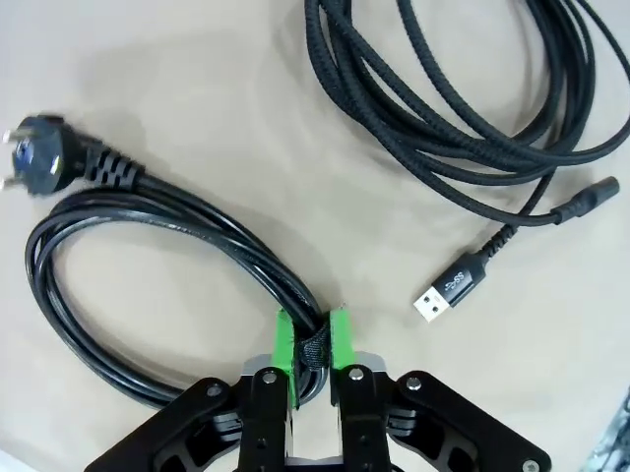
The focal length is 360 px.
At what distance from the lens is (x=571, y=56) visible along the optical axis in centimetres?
11.8

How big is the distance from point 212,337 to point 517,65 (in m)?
0.19

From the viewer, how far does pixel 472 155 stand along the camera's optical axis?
0.413 feet

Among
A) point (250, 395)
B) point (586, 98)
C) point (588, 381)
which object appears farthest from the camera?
point (588, 381)

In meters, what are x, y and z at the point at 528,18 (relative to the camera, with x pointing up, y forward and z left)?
(0.105, 0.121, -0.101)

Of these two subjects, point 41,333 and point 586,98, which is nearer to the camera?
point 586,98

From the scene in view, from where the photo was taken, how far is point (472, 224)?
0.15 metres

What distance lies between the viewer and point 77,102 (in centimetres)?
12.9

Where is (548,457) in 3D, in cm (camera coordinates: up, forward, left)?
(-5.7, 6.6, -6.2)

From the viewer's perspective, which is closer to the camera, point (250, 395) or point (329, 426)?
point (250, 395)

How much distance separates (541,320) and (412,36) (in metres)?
0.15

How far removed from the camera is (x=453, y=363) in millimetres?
163

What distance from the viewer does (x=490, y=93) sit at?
132 mm

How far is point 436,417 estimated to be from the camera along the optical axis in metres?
0.09

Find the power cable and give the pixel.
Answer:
(119,231)

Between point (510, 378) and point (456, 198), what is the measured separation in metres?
0.12

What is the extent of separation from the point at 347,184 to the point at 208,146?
0.06 m

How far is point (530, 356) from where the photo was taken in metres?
0.17
